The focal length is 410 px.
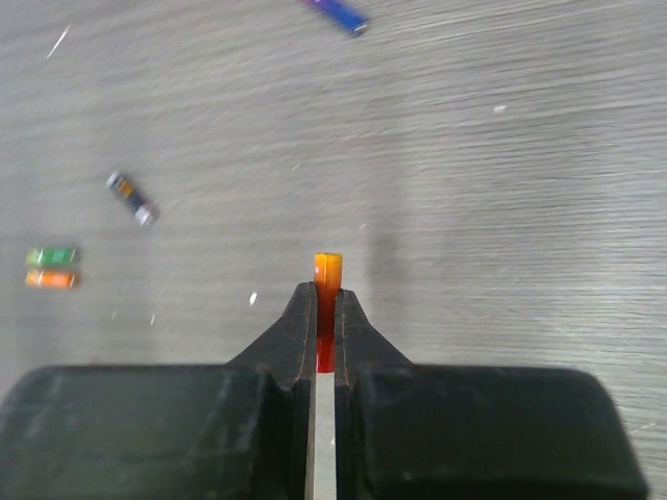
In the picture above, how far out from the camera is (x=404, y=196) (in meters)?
0.22

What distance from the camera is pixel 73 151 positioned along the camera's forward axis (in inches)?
11.48

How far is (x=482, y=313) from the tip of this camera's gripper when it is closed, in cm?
9.8

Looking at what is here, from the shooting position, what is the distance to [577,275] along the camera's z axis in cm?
19.3

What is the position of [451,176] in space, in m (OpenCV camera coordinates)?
(0.060, -0.038, 0.210)

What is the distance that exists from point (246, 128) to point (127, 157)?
9.3 centimetres

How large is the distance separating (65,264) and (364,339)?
11.32 inches

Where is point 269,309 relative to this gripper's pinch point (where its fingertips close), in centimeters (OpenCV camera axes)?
(-3.7, 1.8, 9.7)

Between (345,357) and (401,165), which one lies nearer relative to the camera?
(345,357)

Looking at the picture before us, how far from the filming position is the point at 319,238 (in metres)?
0.23

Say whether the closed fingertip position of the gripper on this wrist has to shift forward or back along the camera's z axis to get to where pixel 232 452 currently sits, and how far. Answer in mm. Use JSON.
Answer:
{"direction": "back", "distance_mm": 106}

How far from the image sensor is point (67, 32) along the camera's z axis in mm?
290

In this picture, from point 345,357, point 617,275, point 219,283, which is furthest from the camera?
point 219,283

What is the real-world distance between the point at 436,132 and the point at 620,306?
0.397ft

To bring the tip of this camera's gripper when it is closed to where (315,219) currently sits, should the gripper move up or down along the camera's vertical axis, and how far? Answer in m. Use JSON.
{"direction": "up", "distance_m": 0.035}

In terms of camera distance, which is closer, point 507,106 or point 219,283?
point 507,106

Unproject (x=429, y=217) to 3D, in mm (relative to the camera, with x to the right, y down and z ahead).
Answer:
(50, -17, 214)

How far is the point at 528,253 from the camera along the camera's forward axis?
199mm

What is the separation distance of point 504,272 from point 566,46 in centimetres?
11.1

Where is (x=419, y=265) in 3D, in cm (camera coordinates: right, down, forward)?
(4.5, 0.8, 21.7)

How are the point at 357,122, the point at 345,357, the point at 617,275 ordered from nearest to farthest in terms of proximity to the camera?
the point at 345,357
the point at 617,275
the point at 357,122

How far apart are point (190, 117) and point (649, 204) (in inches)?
10.03

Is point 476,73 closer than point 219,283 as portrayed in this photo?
Yes

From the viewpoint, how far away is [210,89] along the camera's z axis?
253 millimetres

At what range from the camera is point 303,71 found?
0.23 m

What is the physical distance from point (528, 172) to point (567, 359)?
3.65 inches

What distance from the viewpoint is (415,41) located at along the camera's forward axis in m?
0.21
